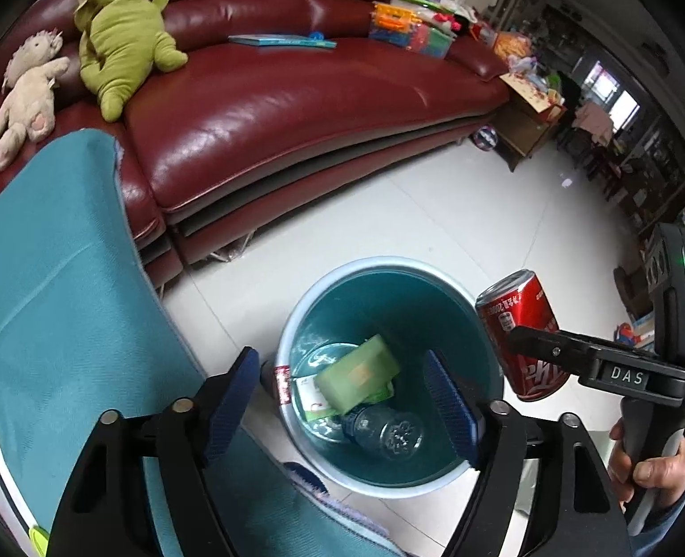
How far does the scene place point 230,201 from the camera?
47.3 centimetres

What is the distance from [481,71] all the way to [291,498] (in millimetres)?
1573

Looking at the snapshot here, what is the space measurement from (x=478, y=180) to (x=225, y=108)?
125.1cm

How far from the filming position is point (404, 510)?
1.594 feet

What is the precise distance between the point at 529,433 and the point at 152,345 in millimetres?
196

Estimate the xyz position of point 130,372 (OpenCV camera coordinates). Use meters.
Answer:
(-0.125, 0.054, 0.117)

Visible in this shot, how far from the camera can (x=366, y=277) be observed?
0.276m

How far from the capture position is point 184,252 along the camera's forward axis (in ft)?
1.616

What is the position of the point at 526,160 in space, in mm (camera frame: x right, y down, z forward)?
(1422, -913, 1619)

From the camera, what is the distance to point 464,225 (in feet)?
3.281

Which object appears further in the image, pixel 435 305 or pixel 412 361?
pixel 412 361

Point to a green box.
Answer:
(359, 376)

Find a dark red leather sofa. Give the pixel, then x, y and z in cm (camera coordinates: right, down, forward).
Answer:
(281, 109), at (-10.8, -30.1, 41.2)

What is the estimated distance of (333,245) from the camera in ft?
2.626

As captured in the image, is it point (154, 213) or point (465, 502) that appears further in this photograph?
point (465, 502)

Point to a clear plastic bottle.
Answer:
(385, 432)

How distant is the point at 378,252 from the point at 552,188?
1.787m

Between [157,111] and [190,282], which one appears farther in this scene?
[190,282]

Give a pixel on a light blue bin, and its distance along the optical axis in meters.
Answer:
(303,305), 0.228 meters

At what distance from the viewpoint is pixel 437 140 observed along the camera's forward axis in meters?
0.942

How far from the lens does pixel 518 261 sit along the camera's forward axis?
3.290 feet
